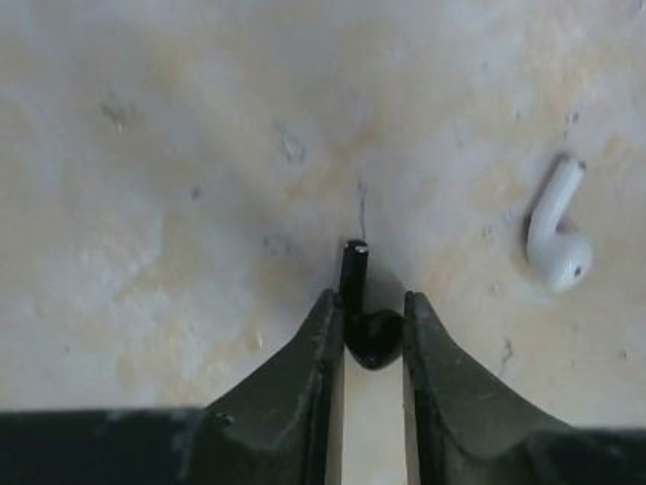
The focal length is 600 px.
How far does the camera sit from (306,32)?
13.2 cm

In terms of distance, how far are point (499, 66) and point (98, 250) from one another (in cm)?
10.4

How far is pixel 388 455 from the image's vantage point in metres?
0.17

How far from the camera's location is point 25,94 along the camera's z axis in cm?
13.5

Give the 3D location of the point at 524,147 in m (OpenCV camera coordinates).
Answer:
(0.049, -0.023, 0.141)

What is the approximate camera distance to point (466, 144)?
0.14m

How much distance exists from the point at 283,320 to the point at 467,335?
0.05 metres

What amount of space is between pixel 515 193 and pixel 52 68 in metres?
0.11

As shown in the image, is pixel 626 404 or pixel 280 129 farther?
pixel 626 404

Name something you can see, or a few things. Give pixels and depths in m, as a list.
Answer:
- white earbud (554, 231): 0.142 m
- black earbud (366, 323): 0.151 m

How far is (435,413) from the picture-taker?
7.7 cm

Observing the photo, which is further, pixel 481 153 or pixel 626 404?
pixel 626 404

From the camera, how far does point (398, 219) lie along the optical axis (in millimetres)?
146

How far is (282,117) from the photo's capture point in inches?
5.41

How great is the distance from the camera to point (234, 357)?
15.7 centimetres

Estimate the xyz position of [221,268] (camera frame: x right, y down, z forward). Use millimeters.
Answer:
(-25, 6, 149)
